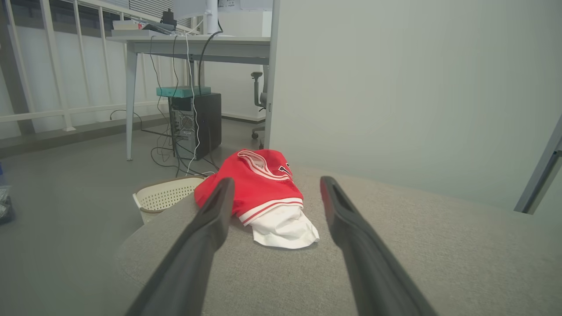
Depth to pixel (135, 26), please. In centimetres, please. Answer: 108.0cm, roughly.
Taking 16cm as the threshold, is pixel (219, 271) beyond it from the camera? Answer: yes
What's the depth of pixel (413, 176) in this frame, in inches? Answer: It's roughly 32.1in from the lens.
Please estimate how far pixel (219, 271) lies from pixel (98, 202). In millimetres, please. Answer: Around 1161mm, point to point.
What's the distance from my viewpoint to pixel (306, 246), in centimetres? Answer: Approximately 31.4cm.
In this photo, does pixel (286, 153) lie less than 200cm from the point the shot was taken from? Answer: yes
